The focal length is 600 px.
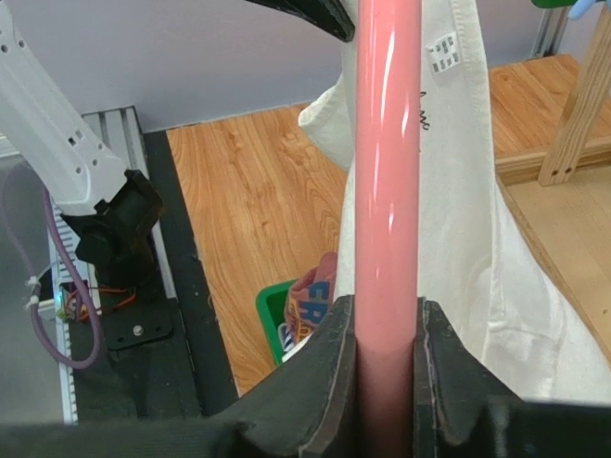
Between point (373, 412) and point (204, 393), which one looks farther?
point (204, 393)

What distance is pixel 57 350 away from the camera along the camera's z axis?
67.0 cm

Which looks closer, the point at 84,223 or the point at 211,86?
the point at 84,223

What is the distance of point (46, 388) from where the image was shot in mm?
651

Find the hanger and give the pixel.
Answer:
[387, 120]

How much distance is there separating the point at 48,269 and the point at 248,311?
24.7 cm

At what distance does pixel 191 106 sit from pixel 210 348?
17.09 inches

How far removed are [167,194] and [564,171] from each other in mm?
544

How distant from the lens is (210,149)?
88.1 centimetres

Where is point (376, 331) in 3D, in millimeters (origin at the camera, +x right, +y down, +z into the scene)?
(13, 19, 108)

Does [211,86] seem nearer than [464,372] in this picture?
No

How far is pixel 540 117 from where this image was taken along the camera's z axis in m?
0.915

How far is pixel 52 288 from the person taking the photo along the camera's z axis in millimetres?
731

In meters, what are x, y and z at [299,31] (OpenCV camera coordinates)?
(-0.005, -0.298, 0.916)

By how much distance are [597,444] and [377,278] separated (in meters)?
0.075

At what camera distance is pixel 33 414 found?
633mm

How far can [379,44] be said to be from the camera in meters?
0.103

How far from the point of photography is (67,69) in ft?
2.849
